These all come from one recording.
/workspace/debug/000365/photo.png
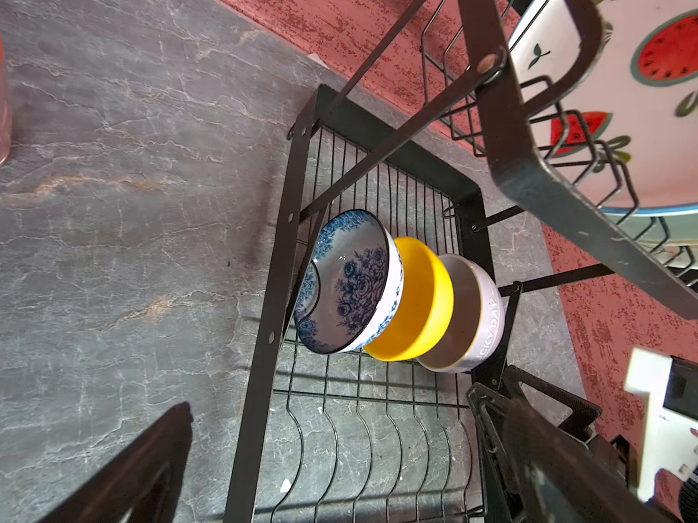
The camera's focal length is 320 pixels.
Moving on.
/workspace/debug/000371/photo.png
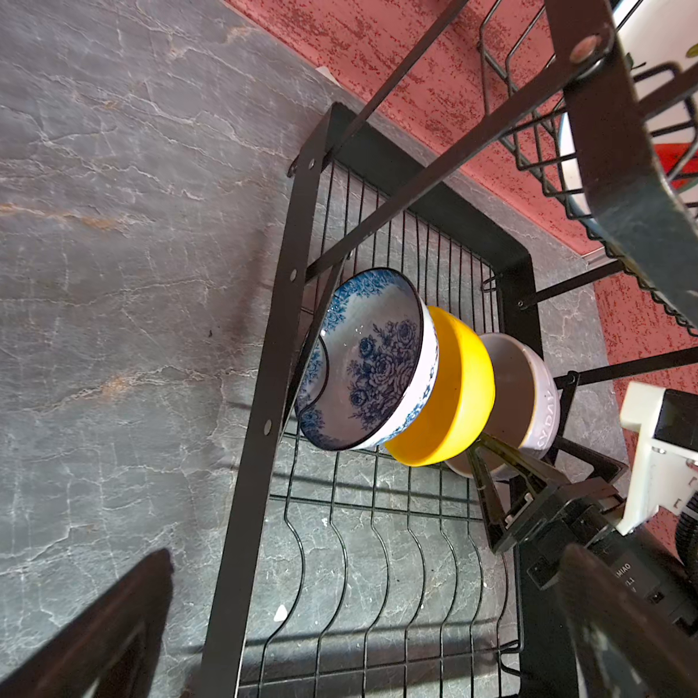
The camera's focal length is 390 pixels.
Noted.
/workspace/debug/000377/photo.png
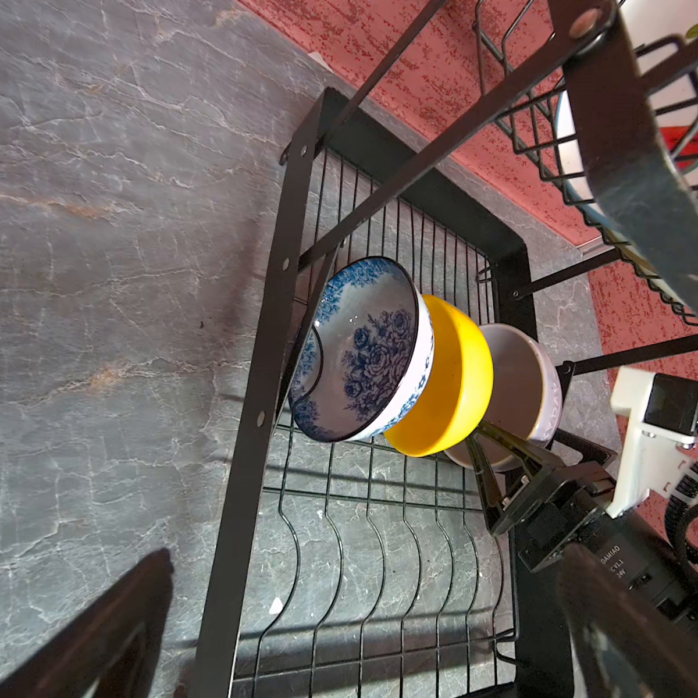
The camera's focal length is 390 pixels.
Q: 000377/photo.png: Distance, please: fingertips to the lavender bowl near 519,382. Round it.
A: Around 10 in.
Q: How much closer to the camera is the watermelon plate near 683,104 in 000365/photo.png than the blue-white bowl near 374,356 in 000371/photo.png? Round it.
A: 6 in.
